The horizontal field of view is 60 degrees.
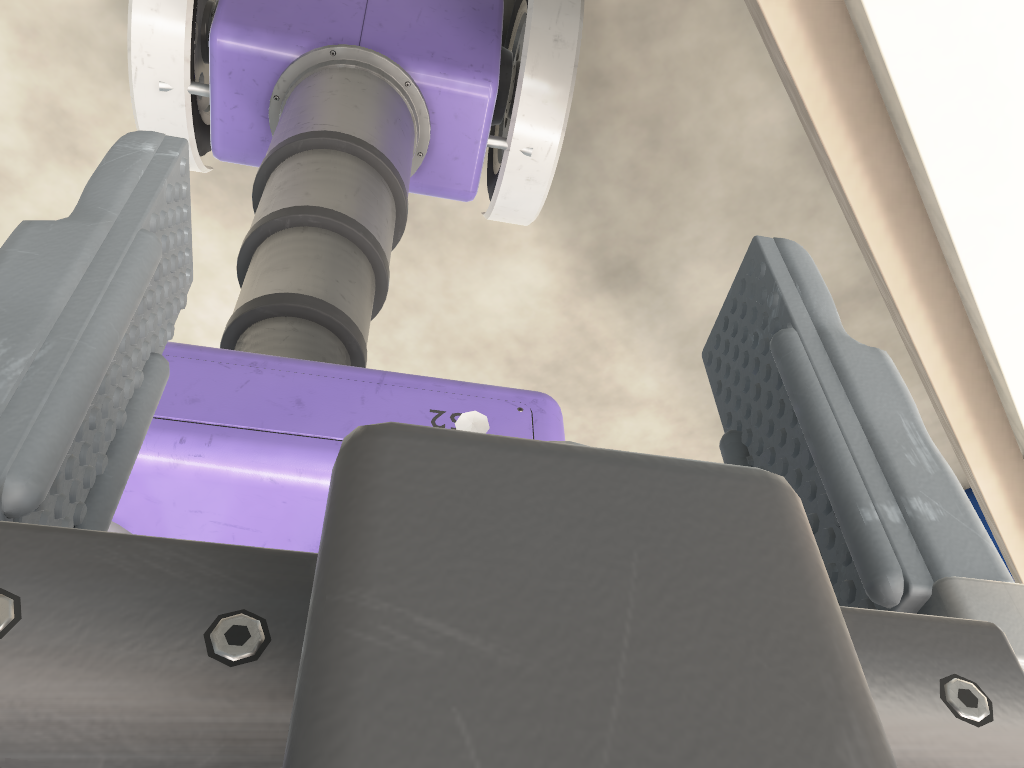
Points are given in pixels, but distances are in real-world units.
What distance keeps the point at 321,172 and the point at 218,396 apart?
0.42 meters

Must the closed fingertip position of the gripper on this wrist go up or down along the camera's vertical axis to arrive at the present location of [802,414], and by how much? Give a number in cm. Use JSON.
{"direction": "down", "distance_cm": 2.7}

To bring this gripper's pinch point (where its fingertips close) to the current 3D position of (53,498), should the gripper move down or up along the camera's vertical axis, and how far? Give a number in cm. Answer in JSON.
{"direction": "down", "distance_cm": 3.5}

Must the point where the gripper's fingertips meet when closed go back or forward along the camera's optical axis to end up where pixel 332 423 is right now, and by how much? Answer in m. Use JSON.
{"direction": "forward", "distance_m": 0.340}

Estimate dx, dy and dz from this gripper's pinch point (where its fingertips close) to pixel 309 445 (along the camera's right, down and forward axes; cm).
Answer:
(-10.3, 5.6, 32.6)

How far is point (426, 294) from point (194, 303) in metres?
0.45

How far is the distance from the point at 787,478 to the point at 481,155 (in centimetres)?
105.1

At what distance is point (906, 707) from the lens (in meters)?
0.07

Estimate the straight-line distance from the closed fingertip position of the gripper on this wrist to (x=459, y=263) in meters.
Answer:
1.54

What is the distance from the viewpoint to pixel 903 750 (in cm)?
7.1

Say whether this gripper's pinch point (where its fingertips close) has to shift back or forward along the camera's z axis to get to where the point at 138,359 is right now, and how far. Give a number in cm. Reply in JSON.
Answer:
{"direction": "back", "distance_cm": 3.1}

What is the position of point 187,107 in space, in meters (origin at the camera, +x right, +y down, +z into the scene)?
(-0.400, -0.341, 1.093)

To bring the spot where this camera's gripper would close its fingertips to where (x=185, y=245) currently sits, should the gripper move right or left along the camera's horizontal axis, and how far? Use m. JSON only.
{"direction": "left", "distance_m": 0.047}

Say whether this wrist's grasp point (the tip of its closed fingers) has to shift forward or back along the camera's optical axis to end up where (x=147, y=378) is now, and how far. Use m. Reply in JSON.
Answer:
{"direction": "back", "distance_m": 0.026}

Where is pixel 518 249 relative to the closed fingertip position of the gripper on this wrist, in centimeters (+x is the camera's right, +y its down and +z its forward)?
(1.9, -22.9, 150.3)

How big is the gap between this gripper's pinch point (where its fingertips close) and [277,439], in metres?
0.35

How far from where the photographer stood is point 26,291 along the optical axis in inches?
4.12

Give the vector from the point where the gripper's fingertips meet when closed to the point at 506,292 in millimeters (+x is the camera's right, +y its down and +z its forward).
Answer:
(-4, -156, 1567)

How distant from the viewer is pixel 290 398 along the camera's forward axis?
1.656 ft

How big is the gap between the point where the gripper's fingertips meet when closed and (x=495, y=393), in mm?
391
